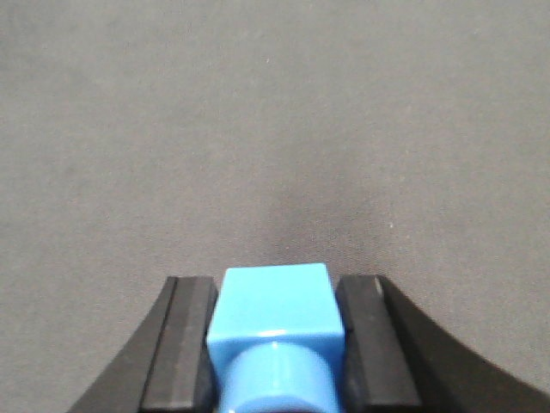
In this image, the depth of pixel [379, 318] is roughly 0.092 meters.
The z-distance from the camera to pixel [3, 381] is 0.335 meters.
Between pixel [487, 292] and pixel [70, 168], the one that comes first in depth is pixel [487, 292].
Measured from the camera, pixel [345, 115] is 0.441 meters away.
